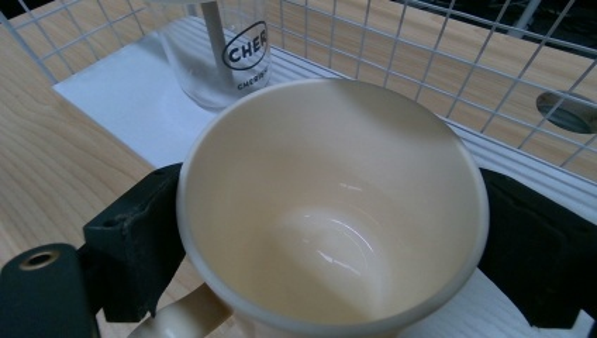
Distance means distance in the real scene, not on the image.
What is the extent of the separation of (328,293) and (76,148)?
8.91 inches

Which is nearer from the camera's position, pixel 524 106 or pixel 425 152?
pixel 425 152

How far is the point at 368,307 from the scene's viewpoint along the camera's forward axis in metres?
0.116

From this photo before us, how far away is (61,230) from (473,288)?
0.244 metres

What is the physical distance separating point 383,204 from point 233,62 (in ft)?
0.426

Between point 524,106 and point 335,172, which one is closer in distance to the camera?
point 335,172

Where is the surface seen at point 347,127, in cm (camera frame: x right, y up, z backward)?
(1.9, 1.6, -11.8)

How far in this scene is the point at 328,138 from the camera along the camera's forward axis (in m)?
0.123

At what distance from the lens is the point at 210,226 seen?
9.6 centimetres

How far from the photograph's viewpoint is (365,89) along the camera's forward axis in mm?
105

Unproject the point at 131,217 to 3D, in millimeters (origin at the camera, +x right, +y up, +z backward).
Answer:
(-35, -10, -65)

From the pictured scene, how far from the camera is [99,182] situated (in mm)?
216

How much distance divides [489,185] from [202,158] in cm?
8.1

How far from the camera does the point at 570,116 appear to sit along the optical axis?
0.242m

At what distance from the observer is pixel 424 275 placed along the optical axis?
95 millimetres

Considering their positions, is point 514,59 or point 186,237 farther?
point 514,59

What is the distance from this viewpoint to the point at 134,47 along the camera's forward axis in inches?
11.30
